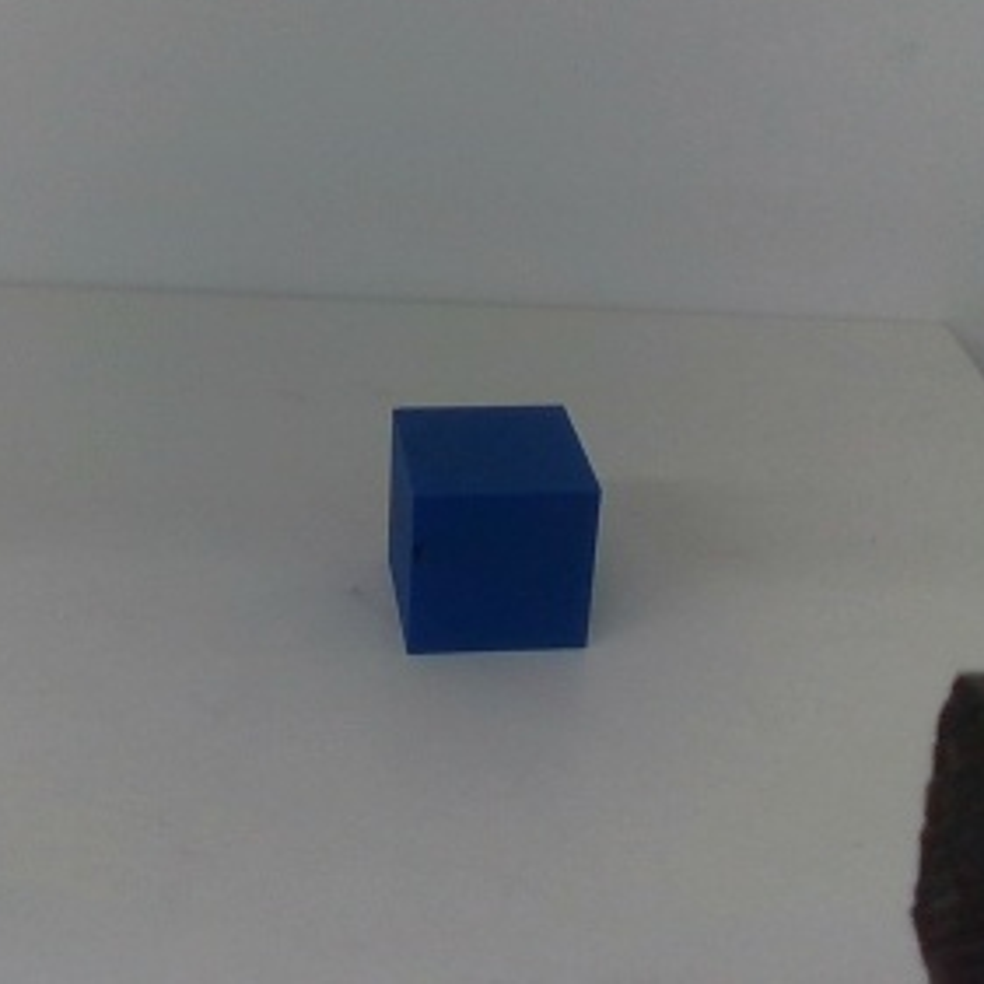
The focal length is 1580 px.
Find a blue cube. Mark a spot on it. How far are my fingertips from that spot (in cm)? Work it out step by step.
Where the fingertips would meet: at (445, 788), depth ≈ 11.9 cm
Blue cube: at (492, 495), depth ≈ 41.0 cm
Ahead = object depth - fingertip depth = 41.0 - 11.9 = 29.1 cm
Right of the fingertips ≈ 3.0 cm
Down from the fingertips ≈ 0.3 cm
Distance = √(ahead² + right² + down²) = √(29.1² + 3.0² + 0.3²) = 29.3 cm
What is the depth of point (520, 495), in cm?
41.0
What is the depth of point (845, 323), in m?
0.66
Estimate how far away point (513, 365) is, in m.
0.61
